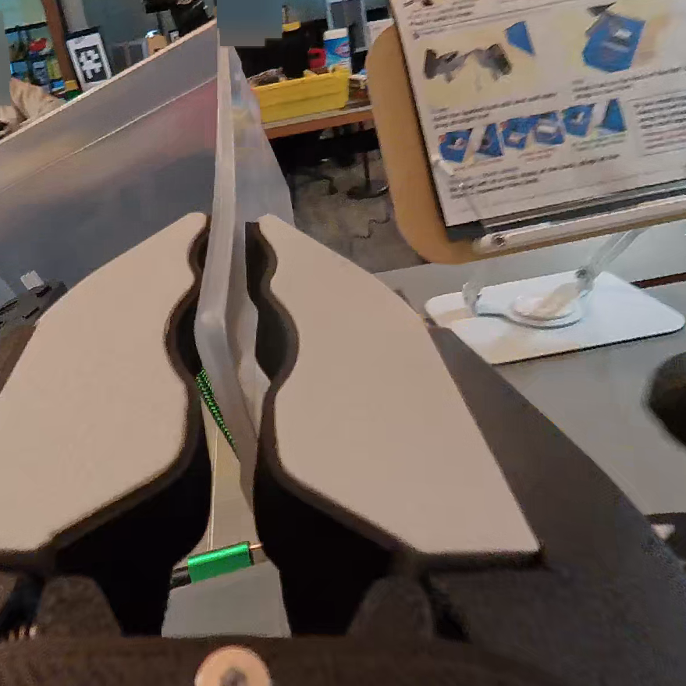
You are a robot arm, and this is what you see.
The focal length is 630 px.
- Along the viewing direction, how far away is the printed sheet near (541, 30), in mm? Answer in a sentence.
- The camera sees the printed sheet near (541, 30) at a depth of 593 mm.
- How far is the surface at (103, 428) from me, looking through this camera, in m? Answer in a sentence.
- From where the picture was taken, the surface at (103, 428) is about 0.076 m away.
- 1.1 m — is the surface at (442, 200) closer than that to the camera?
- yes
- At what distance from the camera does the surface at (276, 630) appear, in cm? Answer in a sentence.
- Seen from the camera, the surface at (276, 630) lies at a depth of 42.4 cm.
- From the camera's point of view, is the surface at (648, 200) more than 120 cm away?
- no
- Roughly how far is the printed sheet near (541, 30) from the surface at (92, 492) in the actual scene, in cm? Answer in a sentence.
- The Euclidean distance from the printed sheet near (541, 30) to the surface at (92, 492) measures 64.5 cm.
